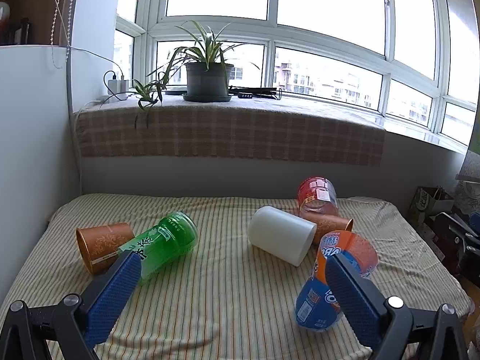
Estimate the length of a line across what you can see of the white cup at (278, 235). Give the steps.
Physical size ≈ 6.8 cm
Endpoints: (270, 253), (290, 213)
Apparent size = sqrt((290 - 270)^2 + (253 - 213)^2) = 45 px
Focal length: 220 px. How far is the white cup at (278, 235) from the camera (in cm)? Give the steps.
Depth = focal length * physical size / apparent size = 220 * 6.8 / 45 = 33.2 cm
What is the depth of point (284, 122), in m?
0.544
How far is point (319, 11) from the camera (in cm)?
97.4
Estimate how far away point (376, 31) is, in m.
1.015
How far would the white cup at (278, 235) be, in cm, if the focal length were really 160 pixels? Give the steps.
Depth = focal length * physical size / apparent size = 160 * 6.8 / 45 = 24.2 cm
